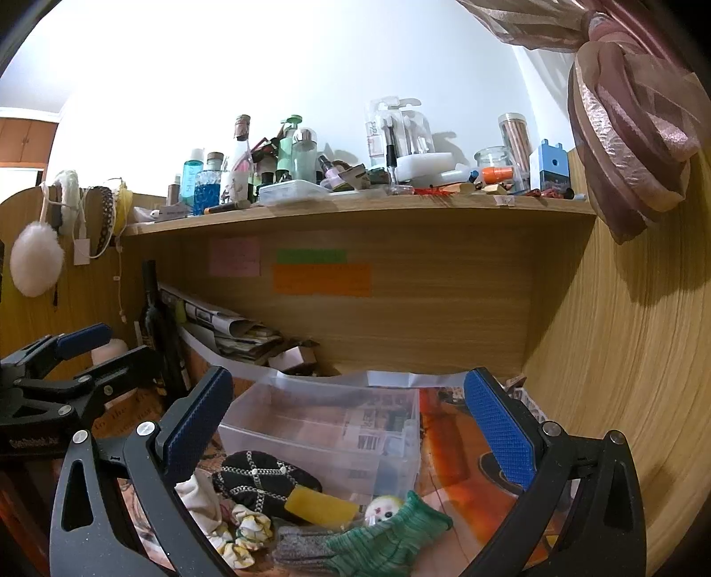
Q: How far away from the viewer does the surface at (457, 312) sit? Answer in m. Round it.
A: 0.48
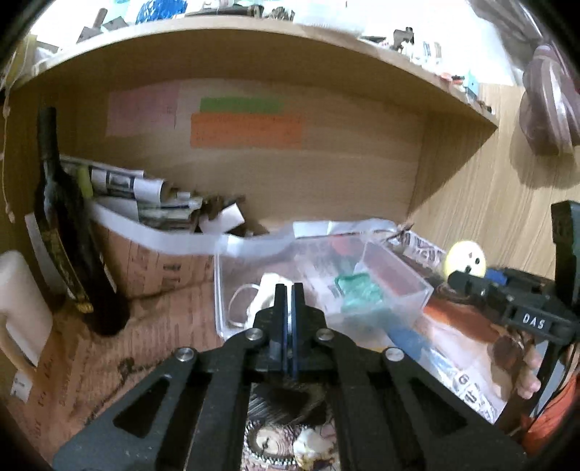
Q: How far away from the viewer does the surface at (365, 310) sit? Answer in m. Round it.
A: 0.21
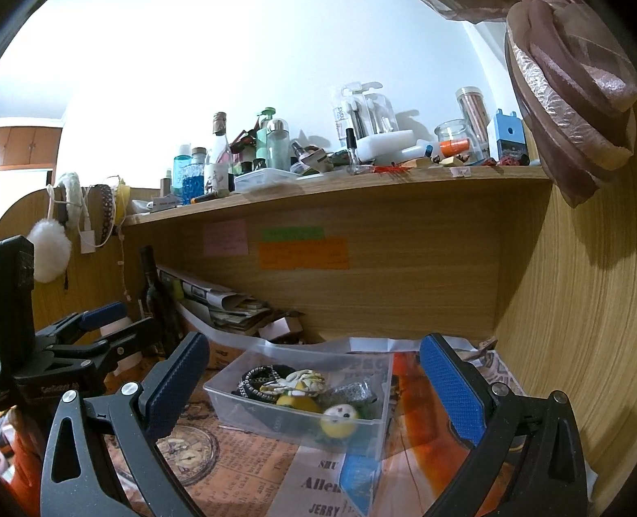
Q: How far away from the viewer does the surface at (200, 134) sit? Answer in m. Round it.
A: 0.60
